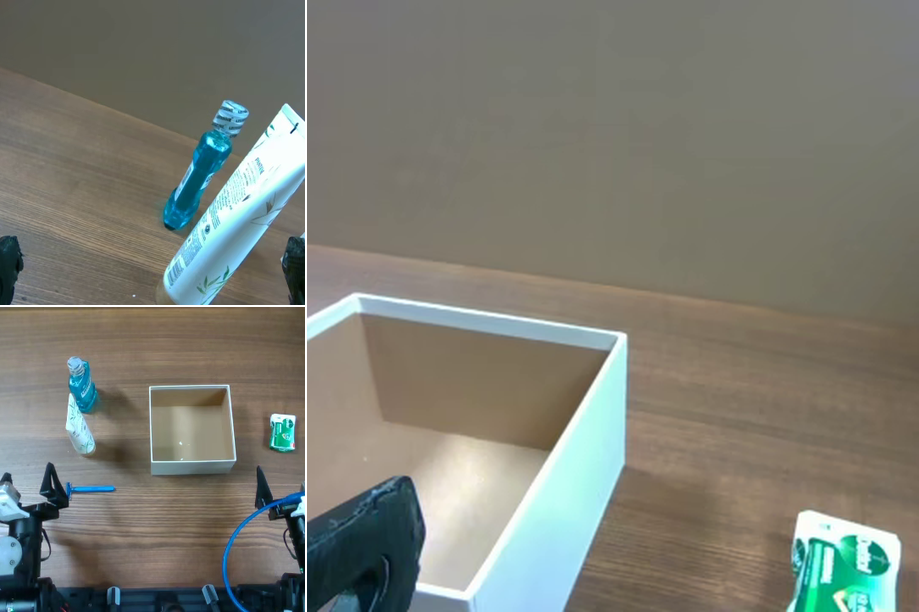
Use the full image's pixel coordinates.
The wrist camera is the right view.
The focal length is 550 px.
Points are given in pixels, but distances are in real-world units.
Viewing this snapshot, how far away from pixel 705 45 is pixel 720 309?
0.271 metres

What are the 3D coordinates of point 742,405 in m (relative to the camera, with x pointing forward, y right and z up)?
(0.443, 0.108, -0.082)

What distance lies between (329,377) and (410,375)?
47mm

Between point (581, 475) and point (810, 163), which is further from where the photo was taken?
point (810, 163)

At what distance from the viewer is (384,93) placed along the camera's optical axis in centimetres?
65.1

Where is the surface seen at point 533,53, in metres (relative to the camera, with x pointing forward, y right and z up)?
(0.579, -0.078, 0.258)

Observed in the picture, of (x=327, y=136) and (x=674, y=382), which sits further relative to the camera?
(x=327, y=136)

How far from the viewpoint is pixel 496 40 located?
58.5cm

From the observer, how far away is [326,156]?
71.0 cm

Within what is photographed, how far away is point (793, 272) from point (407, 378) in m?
0.397

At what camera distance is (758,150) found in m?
0.548

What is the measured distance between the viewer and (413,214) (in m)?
0.709

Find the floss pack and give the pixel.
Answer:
(845, 569)

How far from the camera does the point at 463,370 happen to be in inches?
15.23

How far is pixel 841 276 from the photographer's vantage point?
0.574 meters

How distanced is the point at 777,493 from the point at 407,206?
55.4 centimetres

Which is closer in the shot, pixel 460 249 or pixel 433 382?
pixel 433 382

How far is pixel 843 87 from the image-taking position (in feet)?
1.630
